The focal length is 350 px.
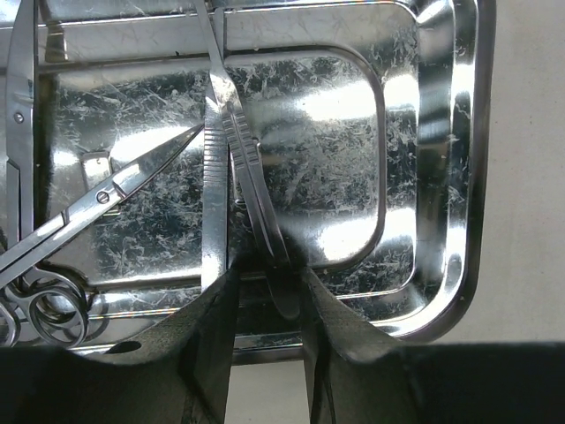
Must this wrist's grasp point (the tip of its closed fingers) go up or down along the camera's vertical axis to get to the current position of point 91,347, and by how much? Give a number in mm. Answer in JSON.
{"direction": "down", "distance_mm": 36}

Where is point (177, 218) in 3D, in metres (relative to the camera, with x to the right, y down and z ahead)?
(-0.046, 0.002, 0.143)

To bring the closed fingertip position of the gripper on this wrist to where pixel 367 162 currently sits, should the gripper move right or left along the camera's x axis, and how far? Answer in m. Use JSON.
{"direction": "right", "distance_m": 0.041}

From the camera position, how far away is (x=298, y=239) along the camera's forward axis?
0.147m

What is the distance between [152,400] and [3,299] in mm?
137

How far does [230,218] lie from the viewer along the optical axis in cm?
14.3

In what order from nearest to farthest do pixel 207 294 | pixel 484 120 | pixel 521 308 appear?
pixel 207 294, pixel 484 120, pixel 521 308

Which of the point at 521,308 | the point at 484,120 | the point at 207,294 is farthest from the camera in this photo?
the point at 521,308

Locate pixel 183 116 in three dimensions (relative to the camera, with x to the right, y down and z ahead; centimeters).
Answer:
(-4.1, -3.8, 13.4)

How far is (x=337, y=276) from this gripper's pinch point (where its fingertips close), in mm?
30

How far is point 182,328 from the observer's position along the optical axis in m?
0.083

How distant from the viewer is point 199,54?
129 mm

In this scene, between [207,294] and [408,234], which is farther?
[408,234]

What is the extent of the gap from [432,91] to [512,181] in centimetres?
5.3

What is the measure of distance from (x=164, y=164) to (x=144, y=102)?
0.081ft

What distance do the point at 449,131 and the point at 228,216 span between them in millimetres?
96

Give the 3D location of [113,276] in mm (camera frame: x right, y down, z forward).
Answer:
(-76, 27, 148)

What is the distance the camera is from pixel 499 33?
0.435ft

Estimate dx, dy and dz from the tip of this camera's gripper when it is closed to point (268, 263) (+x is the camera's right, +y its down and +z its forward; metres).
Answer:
(0.000, -0.004, -0.002)

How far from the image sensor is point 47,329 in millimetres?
150

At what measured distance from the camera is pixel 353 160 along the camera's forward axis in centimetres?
14.0

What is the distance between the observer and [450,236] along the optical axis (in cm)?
14.7

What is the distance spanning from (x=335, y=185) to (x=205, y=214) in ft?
0.181

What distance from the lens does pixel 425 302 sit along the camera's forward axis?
6.10 inches

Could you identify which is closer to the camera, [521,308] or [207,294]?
[207,294]

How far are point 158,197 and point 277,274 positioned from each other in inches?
2.32
